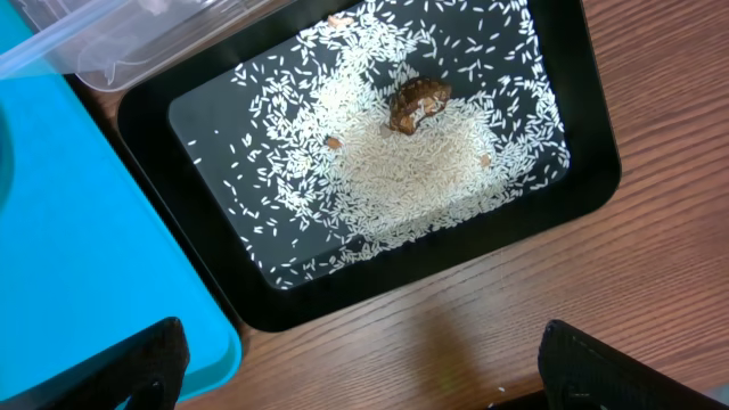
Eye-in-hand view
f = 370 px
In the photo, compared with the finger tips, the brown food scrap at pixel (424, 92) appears higher.
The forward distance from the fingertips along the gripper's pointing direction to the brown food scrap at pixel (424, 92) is 16.6 cm.
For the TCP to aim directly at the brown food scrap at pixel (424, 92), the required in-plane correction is 3.8 cm right and 3.8 cm up.
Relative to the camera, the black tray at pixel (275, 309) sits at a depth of 28.8 cm.
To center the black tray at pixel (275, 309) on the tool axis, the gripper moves 6.8 cm left and 12.3 cm down.
